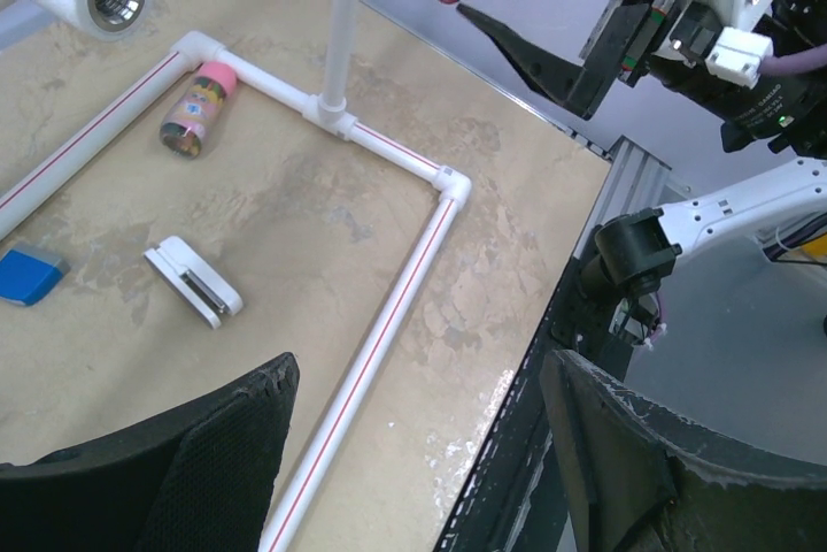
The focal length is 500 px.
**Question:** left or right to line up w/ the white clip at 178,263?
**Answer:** left

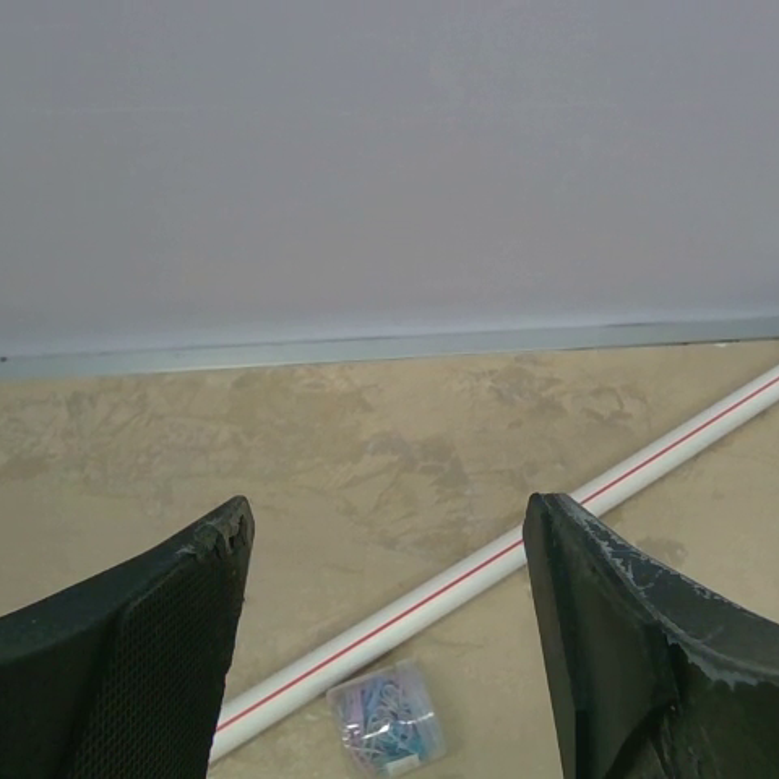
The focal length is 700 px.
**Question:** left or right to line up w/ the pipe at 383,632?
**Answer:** left

